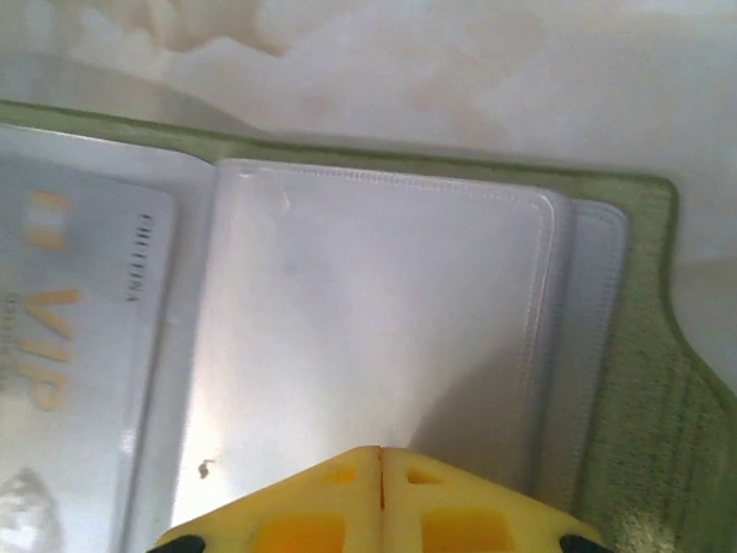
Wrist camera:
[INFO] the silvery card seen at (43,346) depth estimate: 116 millimeters
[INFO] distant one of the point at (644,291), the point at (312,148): the point at (312,148)
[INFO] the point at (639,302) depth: 85 millimeters
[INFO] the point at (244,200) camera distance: 105 millimeters
